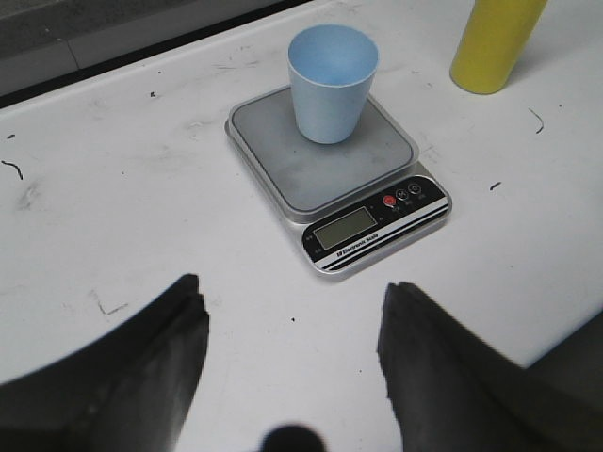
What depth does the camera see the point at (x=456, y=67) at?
That's 52.4 cm.
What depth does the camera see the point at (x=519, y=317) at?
That's 38.2 cm.
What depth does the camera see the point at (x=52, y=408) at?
That's 6.3 cm.
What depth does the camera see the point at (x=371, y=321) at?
That's 37.7 cm.
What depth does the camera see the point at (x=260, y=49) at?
That's 56.1 cm.
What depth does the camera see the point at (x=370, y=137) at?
That's 43.8 cm.
